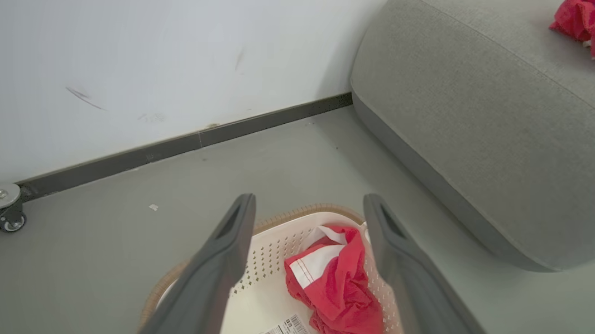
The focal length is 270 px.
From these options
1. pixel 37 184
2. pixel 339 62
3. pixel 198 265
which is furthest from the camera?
pixel 339 62

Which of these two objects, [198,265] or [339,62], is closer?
[198,265]

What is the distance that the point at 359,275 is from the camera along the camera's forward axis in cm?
37.9

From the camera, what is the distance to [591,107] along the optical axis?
0.298 m

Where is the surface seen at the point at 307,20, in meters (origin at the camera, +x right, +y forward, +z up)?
(0.019, 0.515, 0.279)

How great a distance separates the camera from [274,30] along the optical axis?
0.501 metres

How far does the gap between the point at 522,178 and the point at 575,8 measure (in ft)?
0.769

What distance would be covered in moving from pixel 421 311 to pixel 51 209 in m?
0.639

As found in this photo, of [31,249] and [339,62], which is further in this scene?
[339,62]

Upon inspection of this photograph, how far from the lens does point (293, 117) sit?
2.308ft

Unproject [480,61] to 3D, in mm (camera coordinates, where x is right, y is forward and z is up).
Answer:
(270, 380, 156)

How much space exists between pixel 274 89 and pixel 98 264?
17.81 inches

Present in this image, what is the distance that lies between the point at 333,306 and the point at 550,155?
342mm

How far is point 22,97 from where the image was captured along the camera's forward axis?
1.269 ft

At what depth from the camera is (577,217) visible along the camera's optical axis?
326 mm

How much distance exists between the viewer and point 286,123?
0.703 m

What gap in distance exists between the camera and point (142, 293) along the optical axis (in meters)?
0.426

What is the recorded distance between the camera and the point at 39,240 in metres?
0.462

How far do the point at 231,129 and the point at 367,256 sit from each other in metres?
0.411

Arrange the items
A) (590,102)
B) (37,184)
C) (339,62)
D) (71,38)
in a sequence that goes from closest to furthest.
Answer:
(590,102)
(71,38)
(37,184)
(339,62)

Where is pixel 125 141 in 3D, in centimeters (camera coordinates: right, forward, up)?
(-31.9, 52.3, 4.8)

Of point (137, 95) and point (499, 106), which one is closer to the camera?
point (499, 106)

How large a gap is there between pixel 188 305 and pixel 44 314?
508 mm
